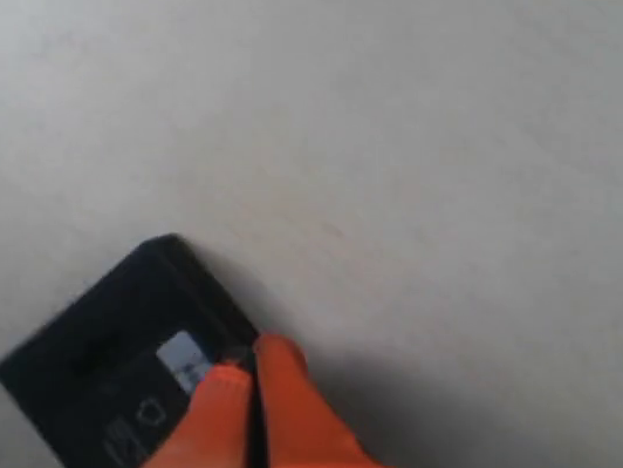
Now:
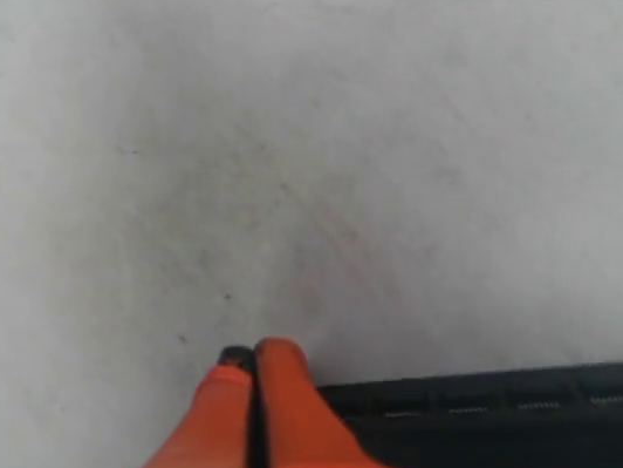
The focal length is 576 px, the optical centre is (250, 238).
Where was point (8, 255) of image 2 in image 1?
out of view
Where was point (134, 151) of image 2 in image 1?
out of view
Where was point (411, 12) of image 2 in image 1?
out of view
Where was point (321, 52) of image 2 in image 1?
out of view
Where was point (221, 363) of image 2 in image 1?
on the gripper
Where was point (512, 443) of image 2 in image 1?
out of view
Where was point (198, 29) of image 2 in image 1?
out of view
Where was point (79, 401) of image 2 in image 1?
out of view
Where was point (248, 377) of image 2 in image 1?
on the gripper
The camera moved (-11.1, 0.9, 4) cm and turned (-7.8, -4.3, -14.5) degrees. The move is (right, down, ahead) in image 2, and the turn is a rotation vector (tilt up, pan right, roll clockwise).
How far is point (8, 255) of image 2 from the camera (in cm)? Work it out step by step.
In image 1: out of view, so can't triangulate
Estimated depth ≈ 16.1 cm
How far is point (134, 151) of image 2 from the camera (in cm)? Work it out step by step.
In image 1: out of view, so can't triangulate
Estimated depth ≈ 14.3 cm
